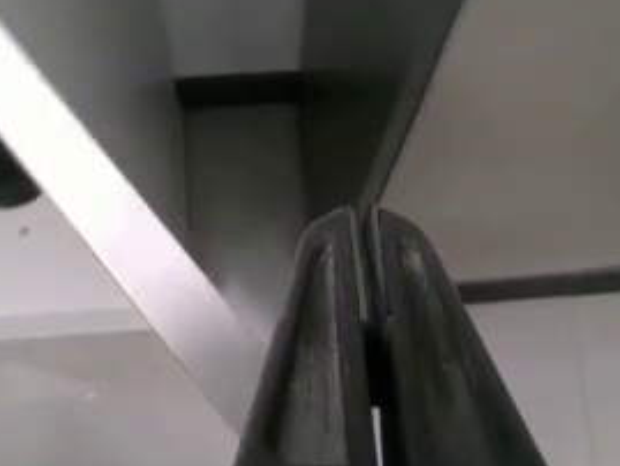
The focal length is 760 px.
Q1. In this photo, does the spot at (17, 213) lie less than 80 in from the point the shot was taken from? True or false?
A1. True.

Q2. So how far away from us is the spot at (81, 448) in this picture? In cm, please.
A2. About 89.3 cm.

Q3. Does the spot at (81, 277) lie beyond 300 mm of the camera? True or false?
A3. True.

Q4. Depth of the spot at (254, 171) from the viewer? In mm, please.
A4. About 1036 mm.

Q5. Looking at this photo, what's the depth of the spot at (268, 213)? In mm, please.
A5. About 1019 mm.

